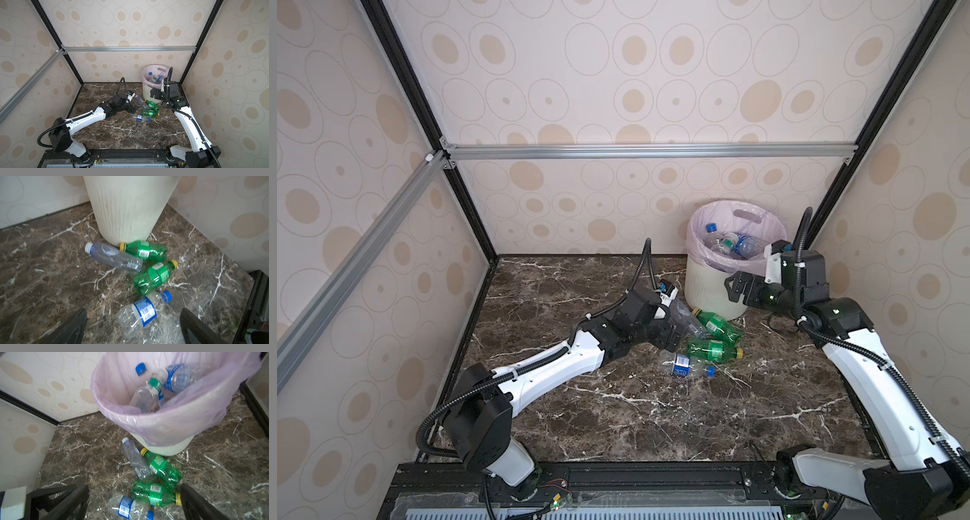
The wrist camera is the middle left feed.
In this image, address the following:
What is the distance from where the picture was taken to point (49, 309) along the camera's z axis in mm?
242

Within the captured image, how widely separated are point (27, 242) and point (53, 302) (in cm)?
21.3

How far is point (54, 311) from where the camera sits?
241mm

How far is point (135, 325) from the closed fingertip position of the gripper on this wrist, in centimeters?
15.1

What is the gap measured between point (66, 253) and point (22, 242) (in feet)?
0.46

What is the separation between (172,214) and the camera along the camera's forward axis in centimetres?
49.2

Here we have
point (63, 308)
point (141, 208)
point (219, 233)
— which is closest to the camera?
point (141, 208)

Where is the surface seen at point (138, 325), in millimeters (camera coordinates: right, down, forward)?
(12, 141, 217)

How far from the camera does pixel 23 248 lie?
0.29 meters

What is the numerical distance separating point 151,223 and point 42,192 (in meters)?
0.41

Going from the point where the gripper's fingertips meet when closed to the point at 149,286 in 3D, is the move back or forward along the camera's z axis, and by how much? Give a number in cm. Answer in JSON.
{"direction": "forward", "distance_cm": 16.5}

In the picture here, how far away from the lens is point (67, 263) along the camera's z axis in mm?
298

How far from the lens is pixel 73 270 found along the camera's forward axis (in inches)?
11.52

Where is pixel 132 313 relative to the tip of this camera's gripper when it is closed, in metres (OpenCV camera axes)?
(-0.002, 0.069, 0.131)

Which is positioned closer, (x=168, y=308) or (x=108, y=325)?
(x=108, y=325)

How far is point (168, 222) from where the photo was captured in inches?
18.18

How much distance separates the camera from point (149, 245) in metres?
0.30

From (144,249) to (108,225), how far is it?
12.7 cm

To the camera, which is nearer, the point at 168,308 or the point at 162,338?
the point at 162,338

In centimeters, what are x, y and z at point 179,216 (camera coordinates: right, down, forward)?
(24.3, -21.5, 49.6)

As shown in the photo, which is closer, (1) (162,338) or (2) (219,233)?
(1) (162,338)

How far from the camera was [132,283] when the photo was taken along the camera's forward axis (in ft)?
1.00

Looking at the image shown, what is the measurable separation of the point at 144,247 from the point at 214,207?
0.43 m

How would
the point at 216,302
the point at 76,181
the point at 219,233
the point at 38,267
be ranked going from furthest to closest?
the point at 219,233 > the point at 76,181 > the point at 216,302 > the point at 38,267

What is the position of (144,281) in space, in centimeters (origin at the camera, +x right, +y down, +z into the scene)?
(3.2, 5.5, 26.2)

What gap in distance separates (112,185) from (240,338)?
52.0 centimetres

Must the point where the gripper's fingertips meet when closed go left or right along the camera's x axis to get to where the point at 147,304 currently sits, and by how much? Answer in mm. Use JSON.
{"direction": "right", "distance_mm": 36}
